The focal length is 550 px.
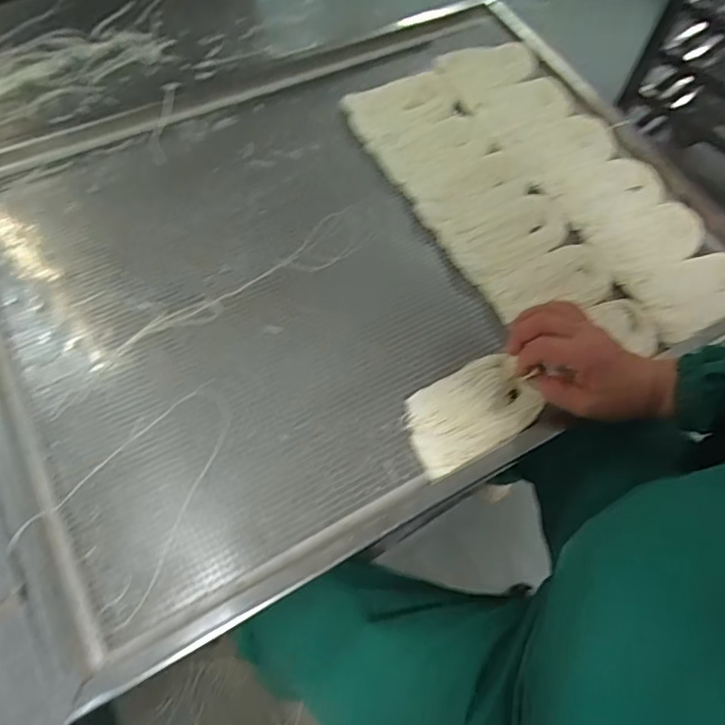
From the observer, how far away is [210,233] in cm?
64.1

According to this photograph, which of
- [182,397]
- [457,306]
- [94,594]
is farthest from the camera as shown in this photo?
[457,306]

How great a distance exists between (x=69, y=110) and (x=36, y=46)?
0.143 metres

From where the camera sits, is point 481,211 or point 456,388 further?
point 481,211

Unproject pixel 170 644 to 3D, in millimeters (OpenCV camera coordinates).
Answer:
(-151, 222, 436)

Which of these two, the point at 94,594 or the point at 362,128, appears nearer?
the point at 94,594

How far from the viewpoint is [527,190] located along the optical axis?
676 mm

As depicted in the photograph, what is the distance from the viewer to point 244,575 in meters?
0.462

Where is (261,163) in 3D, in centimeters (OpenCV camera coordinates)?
(-12.6, -24.8, 68.9)

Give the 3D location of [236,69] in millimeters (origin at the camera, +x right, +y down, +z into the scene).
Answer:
(-179, -414, 783)

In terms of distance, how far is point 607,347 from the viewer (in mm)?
486

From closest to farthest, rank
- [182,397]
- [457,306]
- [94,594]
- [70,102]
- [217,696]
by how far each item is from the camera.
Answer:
[94,594] < [182,397] < [457,306] < [70,102] < [217,696]

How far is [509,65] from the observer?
802mm

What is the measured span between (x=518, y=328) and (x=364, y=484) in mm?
208

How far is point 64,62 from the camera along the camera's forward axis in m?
0.735

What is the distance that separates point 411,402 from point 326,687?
0.270 metres

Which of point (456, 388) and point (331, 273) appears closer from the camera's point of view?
point (456, 388)

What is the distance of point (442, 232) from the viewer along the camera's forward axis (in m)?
0.643

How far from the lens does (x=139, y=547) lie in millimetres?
475

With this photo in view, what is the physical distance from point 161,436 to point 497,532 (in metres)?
0.824

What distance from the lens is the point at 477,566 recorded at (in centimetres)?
111.6

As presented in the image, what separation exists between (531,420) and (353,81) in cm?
55.2

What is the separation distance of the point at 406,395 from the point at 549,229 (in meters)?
0.280
